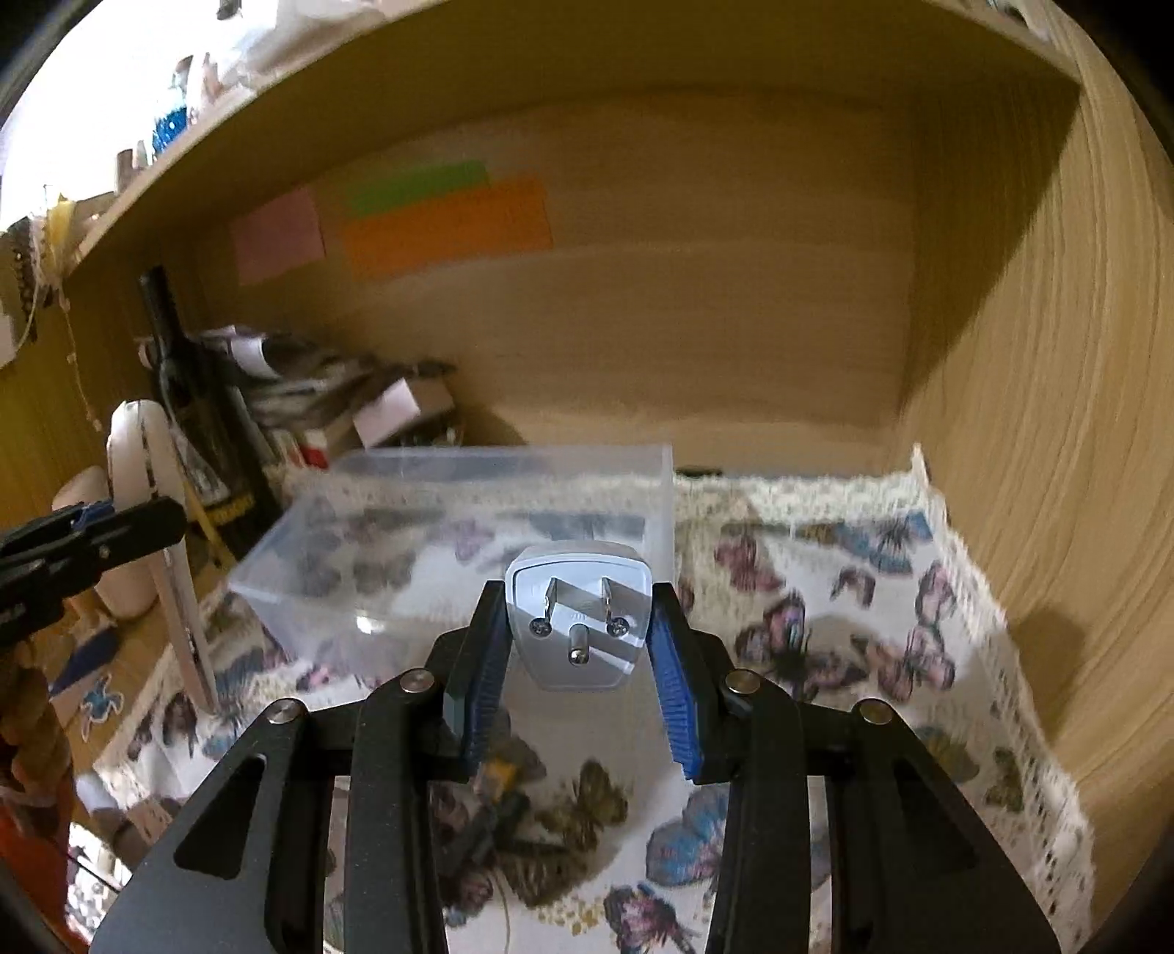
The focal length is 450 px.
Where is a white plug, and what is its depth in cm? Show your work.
Position in the image: (580, 597)
Edge pixels: (509, 615), (650, 615)
Size in pixels = 650 - 509 = 141 px
Physical size ≈ 3.5 cm
Distance from the camera = focal length · physical size / size in pixels = 450 · 3.5 / 141 = 11.2 cm
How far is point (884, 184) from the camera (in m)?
0.238
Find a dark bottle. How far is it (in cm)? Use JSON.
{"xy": [221, 468], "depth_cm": 31.0}
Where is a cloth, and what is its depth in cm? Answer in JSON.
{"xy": [862, 571], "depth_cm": 27.1}
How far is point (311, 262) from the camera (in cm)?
37.1
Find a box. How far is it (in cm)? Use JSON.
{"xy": [385, 555], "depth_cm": 34.1}
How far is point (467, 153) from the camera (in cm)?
29.7
